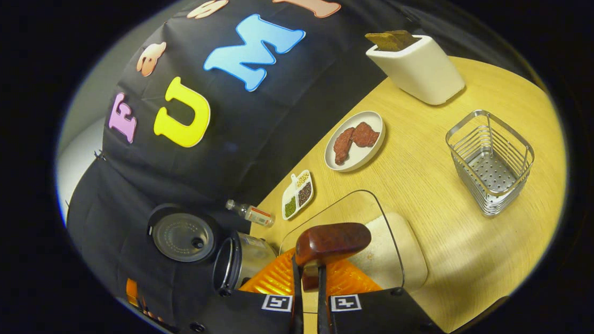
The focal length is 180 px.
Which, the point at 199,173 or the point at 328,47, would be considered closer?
the point at 328,47

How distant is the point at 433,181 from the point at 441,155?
0.189 feet

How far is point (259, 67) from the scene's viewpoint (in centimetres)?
54.5

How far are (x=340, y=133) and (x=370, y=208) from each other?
1.026ft

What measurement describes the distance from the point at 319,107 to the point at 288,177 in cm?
34.8

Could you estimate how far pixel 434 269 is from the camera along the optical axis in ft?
0.416

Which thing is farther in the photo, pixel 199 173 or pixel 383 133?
pixel 199 173

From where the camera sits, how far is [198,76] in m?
0.544

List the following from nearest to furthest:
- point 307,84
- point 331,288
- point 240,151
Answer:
point 331,288 → point 307,84 → point 240,151

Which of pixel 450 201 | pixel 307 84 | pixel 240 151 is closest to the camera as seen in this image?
pixel 450 201

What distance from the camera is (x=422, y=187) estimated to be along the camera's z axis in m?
0.224

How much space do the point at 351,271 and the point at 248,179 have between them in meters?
0.808

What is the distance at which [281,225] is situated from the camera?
1.801 feet

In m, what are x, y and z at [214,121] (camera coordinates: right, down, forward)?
(-0.361, -0.229, 0.667)

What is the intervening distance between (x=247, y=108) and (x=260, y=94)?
0.084 m

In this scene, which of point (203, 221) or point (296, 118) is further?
point (296, 118)

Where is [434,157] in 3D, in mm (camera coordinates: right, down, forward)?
(236, -23, 228)

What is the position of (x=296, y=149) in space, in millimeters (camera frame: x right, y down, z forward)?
(-2, -87, 750)

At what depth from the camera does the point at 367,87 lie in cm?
57.3

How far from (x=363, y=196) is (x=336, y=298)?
298mm

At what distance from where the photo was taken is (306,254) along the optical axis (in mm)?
74

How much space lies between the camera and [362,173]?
0.373 m

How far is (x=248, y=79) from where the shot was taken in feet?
1.876
